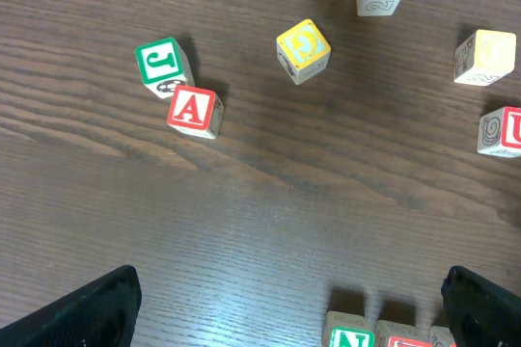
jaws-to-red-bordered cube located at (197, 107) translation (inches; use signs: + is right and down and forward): [-2.5, -0.7, 5.9]
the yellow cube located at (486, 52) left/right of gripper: right
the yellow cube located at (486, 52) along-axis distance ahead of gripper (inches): 6.8
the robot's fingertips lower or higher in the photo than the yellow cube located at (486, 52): lower
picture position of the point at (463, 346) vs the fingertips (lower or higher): lower
